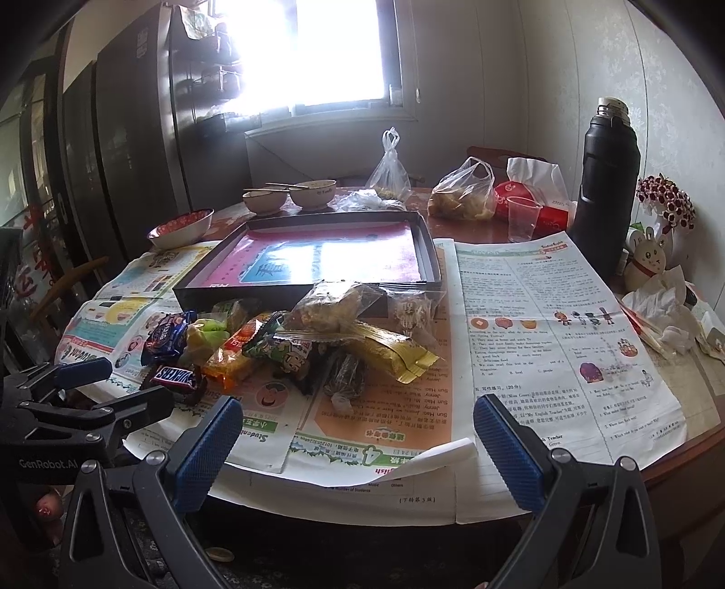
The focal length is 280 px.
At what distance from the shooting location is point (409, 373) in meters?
0.180

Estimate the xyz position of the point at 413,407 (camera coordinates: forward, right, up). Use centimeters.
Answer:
(19.1, 3.9, -6.5)

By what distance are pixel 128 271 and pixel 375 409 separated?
1.966ft

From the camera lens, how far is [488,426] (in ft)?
0.308

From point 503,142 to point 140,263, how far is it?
161.1cm

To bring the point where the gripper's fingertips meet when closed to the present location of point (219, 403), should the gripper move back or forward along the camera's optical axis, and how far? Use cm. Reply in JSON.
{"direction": "back", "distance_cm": 3.3}

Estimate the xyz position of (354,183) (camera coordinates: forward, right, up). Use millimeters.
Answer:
(1338, -26, 697)

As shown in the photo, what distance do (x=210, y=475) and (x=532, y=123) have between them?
5.403ft

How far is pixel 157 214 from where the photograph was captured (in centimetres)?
84.8

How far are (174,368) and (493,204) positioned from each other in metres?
0.578

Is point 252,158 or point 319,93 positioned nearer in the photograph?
point 319,93

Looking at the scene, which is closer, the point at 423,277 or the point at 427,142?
the point at 423,277

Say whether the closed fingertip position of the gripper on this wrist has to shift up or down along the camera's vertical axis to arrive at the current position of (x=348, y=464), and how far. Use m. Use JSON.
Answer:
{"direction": "down", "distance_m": 0.055}

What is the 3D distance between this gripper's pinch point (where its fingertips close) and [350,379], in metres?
0.058

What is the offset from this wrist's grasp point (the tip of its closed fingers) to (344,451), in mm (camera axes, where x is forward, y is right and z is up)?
(36, -11, -51)

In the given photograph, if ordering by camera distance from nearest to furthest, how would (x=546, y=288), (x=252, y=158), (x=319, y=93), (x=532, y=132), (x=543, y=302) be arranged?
(x=543, y=302)
(x=546, y=288)
(x=532, y=132)
(x=319, y=93)
(x=252, y=158)

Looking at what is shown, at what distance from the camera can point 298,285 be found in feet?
0.838

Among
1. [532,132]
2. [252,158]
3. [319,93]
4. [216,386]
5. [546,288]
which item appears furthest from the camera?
[252,158]

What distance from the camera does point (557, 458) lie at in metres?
0.060

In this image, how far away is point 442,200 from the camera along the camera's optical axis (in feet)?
1.646

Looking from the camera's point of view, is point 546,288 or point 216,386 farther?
point 546,288

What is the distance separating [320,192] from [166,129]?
74.7 cm

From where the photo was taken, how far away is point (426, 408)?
18.9 cm

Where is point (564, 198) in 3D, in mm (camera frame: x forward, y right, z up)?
(390, 393, 228)

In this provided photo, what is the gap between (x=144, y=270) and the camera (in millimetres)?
437

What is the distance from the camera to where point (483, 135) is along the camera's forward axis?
1.105 meters

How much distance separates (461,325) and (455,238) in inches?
9.24
